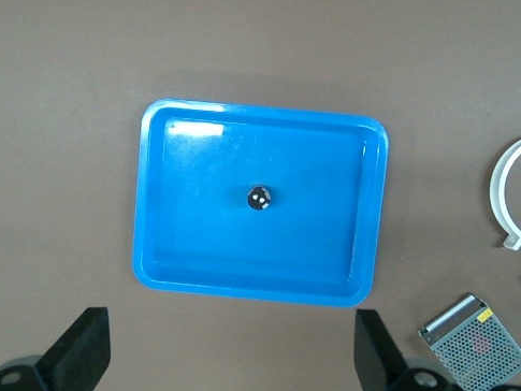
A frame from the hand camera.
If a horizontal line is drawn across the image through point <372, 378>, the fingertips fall above it.
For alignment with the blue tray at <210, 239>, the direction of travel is left.
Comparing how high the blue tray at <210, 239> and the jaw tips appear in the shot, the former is higher.
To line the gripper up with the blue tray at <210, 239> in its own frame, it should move 59 millimetres to the left and 69 millimetres down.
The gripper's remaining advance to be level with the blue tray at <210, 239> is 430 millimetres.
